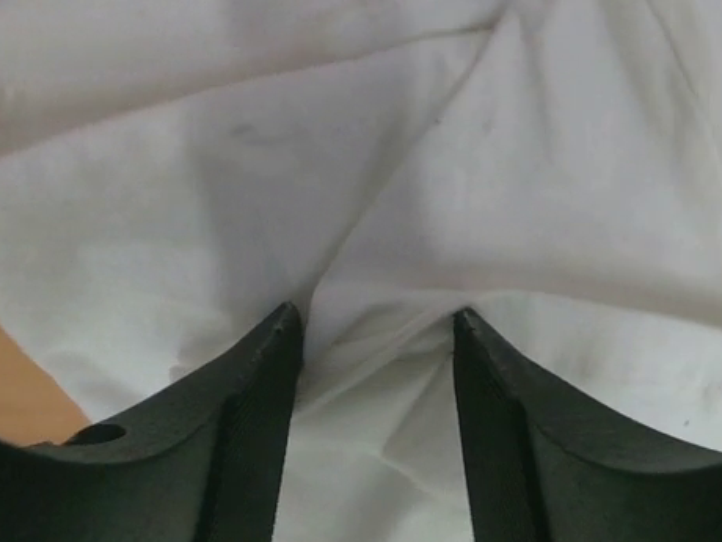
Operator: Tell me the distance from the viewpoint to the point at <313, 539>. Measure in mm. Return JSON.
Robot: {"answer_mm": 173}
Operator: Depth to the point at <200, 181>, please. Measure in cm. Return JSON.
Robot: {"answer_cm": 14.0}
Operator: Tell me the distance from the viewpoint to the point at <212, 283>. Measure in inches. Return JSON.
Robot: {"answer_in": 5.8}
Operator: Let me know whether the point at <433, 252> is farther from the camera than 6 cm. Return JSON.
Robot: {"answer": true}
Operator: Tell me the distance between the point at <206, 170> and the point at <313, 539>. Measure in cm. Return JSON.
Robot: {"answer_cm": 10.5}
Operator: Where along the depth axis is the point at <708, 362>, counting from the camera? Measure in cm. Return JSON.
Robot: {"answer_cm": 14.5}
